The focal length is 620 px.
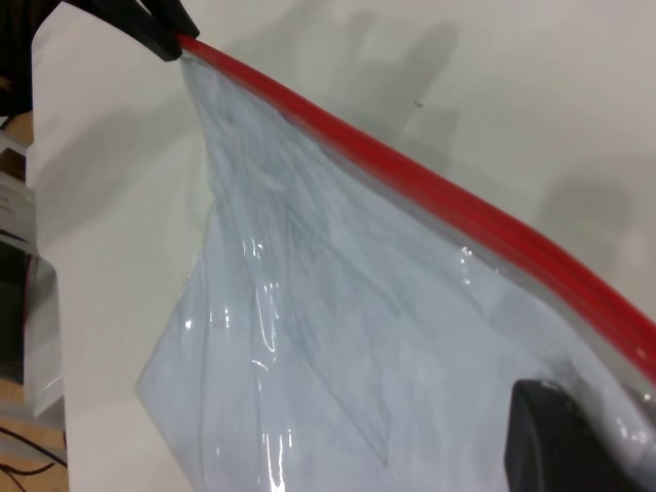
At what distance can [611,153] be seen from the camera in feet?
0.760

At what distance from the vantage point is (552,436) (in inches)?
3.96

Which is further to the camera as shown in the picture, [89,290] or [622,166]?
[89,290]

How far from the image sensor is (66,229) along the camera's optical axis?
0.463 m

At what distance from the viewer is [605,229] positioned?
0.223 metres

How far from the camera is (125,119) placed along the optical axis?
468mm

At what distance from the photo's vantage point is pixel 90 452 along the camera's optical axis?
35.7 centimetres

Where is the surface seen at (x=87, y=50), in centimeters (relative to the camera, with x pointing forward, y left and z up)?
(55.3, 20.6, 17.7)

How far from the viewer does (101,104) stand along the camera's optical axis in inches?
19.70

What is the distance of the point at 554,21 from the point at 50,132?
1.423 feet

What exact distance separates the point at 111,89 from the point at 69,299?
177 millimetres

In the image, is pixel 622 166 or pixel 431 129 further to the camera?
pixel 431 129

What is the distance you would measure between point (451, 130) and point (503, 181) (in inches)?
1.50

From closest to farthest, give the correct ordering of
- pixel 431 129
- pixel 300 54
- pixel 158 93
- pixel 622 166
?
pixel 622 166, pixel 431 129, pixel 300 54, pixel 158 93

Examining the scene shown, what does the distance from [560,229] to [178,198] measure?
0.799 ft

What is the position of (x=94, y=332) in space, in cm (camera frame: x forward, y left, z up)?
(39.9, 14.5, -5.2)

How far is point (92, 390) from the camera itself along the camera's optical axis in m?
0.381

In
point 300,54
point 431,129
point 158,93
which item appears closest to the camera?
point 431,129

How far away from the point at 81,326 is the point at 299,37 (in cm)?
23.0

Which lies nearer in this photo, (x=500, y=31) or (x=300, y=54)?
(x=500, y=31)

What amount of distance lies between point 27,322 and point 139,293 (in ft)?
2.902

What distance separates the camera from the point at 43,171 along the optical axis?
525 millimetres

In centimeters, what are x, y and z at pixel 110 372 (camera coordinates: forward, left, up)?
(37.7, 12.7, -7.3)
